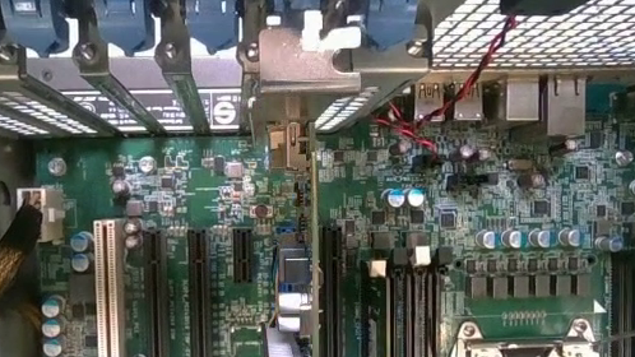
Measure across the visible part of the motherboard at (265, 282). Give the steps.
True size ≈ 27.5 cm
Edges: (41, 282), (611, 282)
Size in pixels = 611 − 41 = 570 px
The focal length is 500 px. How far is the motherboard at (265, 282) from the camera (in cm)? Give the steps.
Distance = focal length × true size / size in pixels = 500 × 27.5 / 570 = 24.1 cm
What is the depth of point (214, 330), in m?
0.239
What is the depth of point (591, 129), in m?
0.240
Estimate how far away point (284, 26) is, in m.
0.121
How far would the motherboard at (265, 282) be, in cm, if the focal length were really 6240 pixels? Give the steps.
Distance = focal length × true size / size in pixels = 6240 × 27.5 / 570 = 301.1 cm
